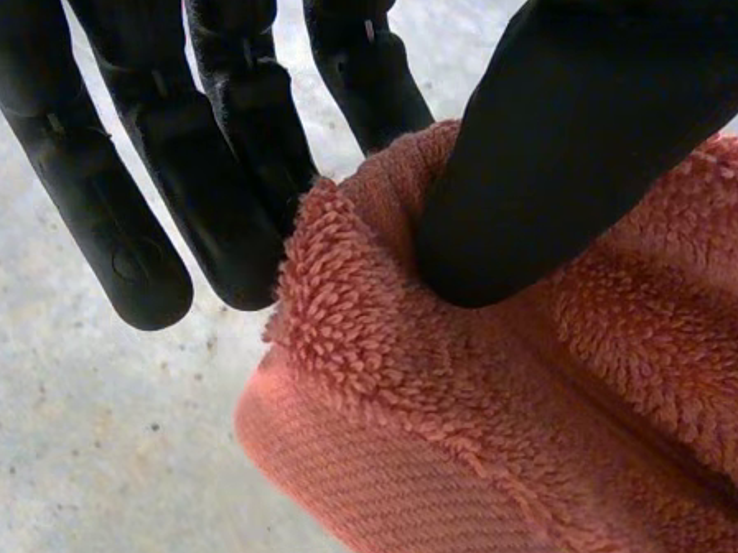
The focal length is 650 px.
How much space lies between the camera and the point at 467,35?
0.863m

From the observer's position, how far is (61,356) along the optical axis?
2.275 ft

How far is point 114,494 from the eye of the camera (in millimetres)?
611

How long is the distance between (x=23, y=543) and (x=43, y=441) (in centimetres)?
10.2

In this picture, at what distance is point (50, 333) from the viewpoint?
709 millimetres

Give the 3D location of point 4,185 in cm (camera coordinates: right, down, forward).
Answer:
(-48.1, -12.1, 82.7)

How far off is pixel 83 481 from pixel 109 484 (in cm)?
2.9

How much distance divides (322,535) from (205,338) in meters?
0.244

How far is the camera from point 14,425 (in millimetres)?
658

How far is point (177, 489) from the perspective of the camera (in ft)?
1.991

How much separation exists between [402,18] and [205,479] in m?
0.648

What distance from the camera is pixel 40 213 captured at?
0.797 meters

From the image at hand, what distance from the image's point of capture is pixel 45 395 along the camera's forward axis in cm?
67.2

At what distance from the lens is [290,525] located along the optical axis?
1.905 ft

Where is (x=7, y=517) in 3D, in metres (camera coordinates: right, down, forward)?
(-0.363, 0.242, 0.609)

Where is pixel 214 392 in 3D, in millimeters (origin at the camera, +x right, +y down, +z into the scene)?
(-159, 120, 654)
